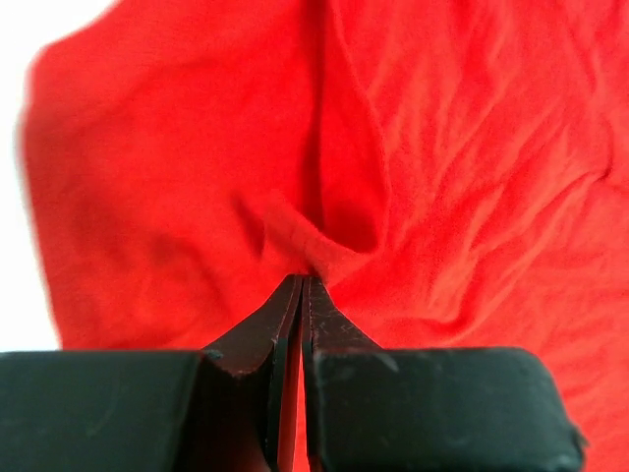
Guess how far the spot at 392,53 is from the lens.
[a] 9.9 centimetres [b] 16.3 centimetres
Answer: [b]
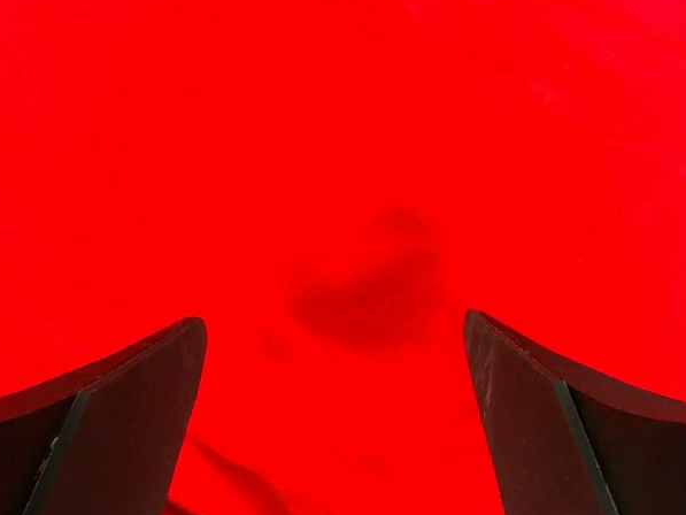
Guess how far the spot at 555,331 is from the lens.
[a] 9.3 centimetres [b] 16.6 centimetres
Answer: [b]
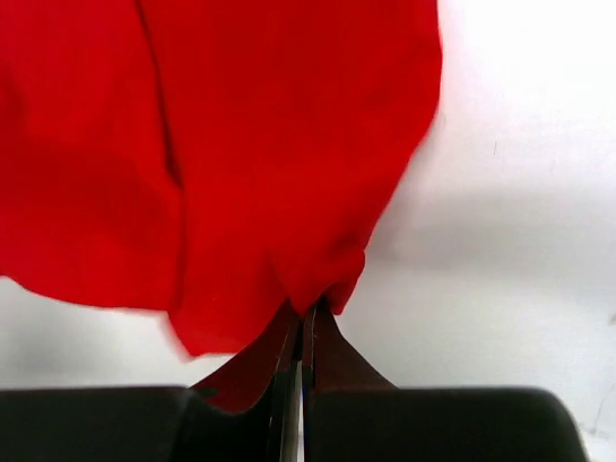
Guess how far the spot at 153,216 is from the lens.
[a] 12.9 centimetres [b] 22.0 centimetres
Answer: [b]
